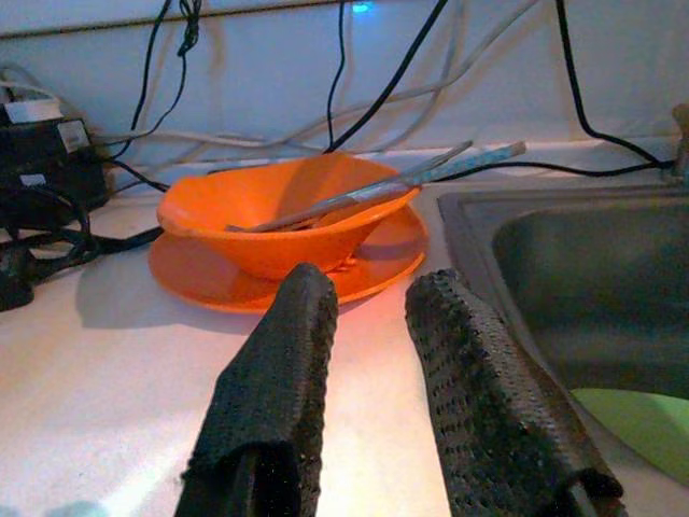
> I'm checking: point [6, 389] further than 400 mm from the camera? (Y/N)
N
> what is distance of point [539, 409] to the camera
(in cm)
6 cm
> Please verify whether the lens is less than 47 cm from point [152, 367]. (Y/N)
Y
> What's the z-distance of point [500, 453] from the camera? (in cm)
6 cm
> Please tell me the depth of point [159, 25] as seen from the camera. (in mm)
475 mm
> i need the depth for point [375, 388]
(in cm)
22 cm
